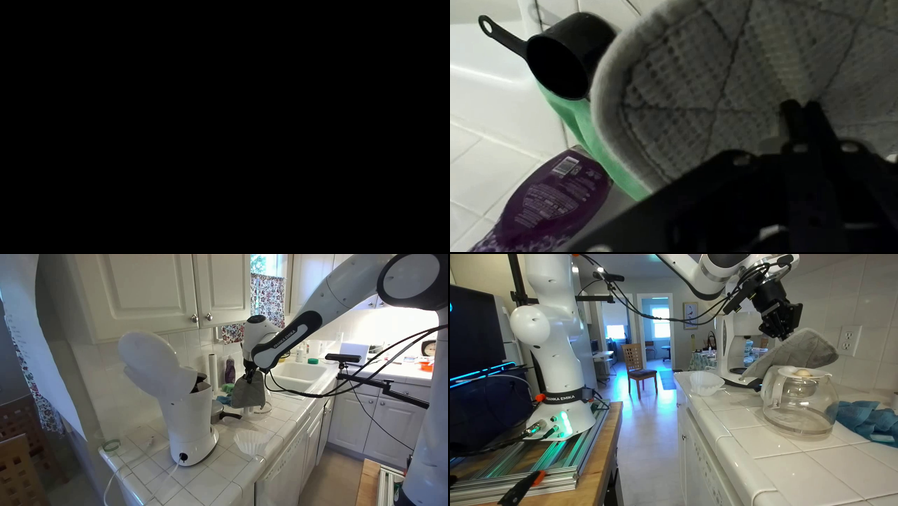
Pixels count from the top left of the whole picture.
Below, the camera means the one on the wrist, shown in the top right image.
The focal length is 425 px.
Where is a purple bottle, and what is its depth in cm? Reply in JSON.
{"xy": [550, 203], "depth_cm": 50.2}
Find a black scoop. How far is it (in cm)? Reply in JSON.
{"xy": [566, 55], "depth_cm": 44.0}
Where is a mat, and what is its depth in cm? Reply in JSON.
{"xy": [817, 18], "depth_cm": 14.1}
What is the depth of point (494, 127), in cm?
62.5
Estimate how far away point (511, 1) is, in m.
0.747
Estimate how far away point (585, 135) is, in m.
0.513
